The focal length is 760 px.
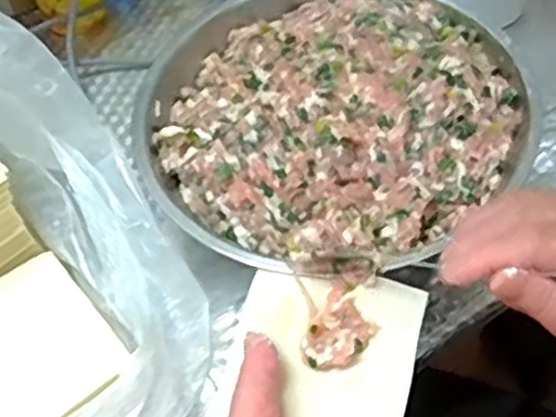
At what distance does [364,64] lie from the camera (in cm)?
45.8

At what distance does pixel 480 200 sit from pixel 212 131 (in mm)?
162

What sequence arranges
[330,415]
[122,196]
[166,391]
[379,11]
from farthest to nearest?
1. [379,11]
2. [122,196]
3. [166,391]
4. [330,415]

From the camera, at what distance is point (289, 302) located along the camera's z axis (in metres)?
0.371

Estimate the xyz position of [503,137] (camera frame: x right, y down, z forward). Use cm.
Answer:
(13.5, -4.3, 43.7)

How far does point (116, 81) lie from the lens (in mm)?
575

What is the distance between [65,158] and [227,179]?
0.088 m

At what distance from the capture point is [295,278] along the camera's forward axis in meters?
0.373

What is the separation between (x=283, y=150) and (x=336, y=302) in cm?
11.4

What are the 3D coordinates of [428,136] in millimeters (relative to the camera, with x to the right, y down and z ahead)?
(90, -43, 444)

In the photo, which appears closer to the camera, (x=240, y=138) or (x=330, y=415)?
(x=330, y=415)

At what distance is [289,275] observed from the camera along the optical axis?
376 mm

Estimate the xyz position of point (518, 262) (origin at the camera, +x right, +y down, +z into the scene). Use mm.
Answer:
(99, 22, 303)

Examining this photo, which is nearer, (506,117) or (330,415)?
(330,415)

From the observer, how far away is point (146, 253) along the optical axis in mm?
427

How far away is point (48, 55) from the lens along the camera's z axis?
42.4 centimetres

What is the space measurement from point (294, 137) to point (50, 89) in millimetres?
133

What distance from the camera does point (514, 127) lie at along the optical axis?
436mm

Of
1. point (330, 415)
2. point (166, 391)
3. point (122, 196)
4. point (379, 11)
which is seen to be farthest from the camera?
point (379, 11)

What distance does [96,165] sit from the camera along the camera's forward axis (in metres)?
0.434

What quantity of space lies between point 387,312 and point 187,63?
0.235 meters

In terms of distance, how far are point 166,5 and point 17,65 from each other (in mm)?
243
